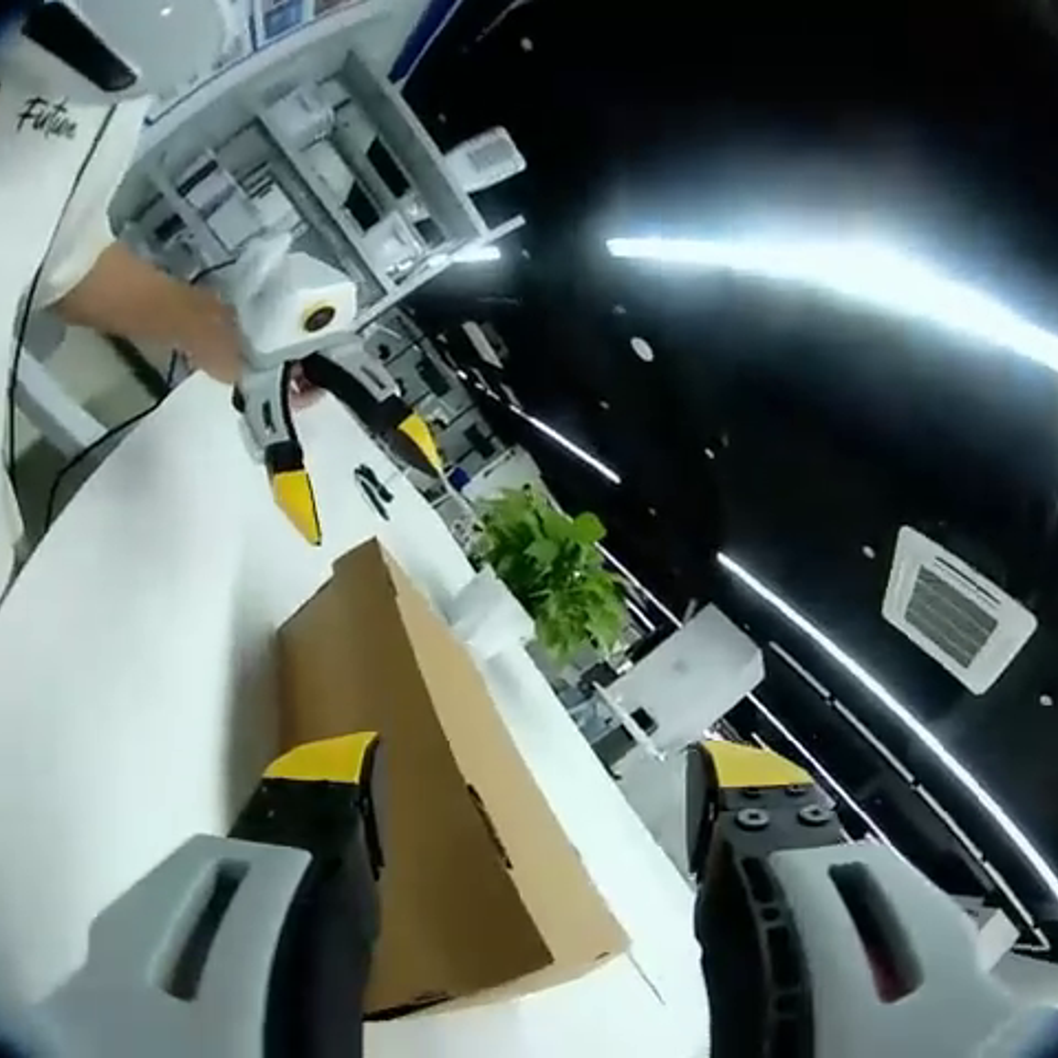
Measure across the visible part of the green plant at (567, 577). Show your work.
True size: about 35.9 cm
Edge pixels: (504, 492), (615, 642)
Size in pixels = sqrt((615 - 504)^2 + (642 - 492)^2) = 187 px
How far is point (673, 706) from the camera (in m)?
4.927
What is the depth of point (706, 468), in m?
3.660
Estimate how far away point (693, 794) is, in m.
0.091
